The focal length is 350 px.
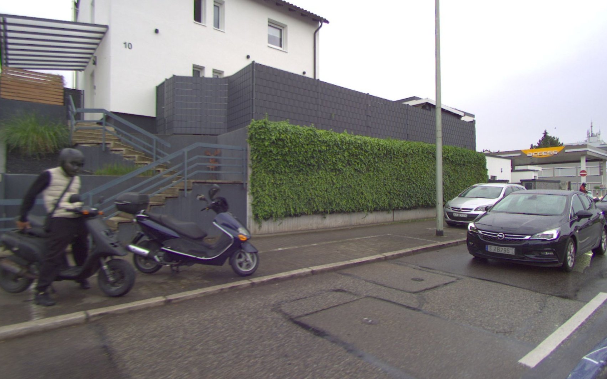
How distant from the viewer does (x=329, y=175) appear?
11.0 metres

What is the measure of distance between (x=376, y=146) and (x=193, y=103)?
20.6ft

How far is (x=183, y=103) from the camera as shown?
11.4m

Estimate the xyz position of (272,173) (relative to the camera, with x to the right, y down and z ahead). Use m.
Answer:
(-0.83, -0.42, 9.69)

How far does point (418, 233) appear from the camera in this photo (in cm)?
1014

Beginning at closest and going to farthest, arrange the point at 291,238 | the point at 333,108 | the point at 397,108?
the point at 291,238, the point at 333,108, the point at 397,108

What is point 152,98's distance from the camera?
12.6 meters

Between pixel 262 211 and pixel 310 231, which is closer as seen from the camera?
pixel 262 211

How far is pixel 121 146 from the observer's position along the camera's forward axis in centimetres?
1007

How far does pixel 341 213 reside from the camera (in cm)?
1185

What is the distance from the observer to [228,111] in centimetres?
1132

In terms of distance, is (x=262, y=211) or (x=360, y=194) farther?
(x=360, y=194)

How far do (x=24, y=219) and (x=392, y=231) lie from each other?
28.3 ft

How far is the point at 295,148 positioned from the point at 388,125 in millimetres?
5510

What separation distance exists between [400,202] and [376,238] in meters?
4.49

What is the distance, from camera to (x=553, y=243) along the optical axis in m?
6.04

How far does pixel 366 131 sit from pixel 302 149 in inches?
155

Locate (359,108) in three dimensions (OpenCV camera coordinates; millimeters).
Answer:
(2045, -2851, 12945)

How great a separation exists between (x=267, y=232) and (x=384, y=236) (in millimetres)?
3207

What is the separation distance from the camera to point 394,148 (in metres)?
13.0

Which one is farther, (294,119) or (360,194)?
(360,194)

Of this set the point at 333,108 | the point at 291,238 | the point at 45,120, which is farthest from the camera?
the point at 333,108

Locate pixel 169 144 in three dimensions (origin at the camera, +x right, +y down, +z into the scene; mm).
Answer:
(-4107, -1322, 10962)
